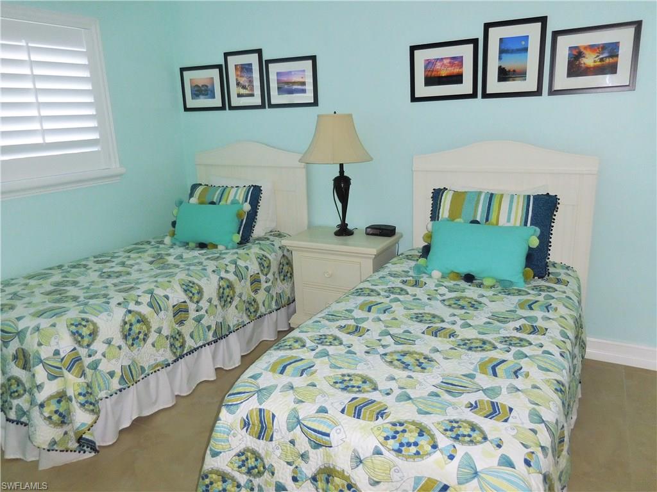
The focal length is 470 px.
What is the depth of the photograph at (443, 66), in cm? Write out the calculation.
Edge pixels: (409, 70), (478, 70)
Actual size ≈ 40.7 cm
Size in the image = 478 - 409 = 69 px
Depth = focal length * actual size / size in the image = 470 * 40.7 / 69 = 277.2 cm
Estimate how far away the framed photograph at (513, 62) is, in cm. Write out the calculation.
Edge pixels: (515, 19), (514, 97)
Actual size ≈ 43.3 cm
Size in the image = sqrt((515 - 514)^2 + (97 - 19)^2) = 78 px
Depth = focal length * actual size / size in the image = 470 * 43.3 / 78 = 260.9 cm
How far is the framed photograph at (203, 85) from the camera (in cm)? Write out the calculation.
Edge pixels: (202, 65), (202, 111)
Actual size ≈ 34.6 cm
Size in the image = 111 - 65 = 46 px
Depth = focal length * actual size / size in the image = 470 * 34.6 / 46 = 353.5 cm
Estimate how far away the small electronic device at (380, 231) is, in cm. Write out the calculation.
Edge pixels: (365, 229), (396, 231)
Actual size ≈ 20.7 cm
Size in the image = sqrt((396 - 365)^2 + (231 - 229)^2) = 31 px
Depth = focal length * actual size / size in the image = 470 * 20.7 / 31 = 313.8 cm
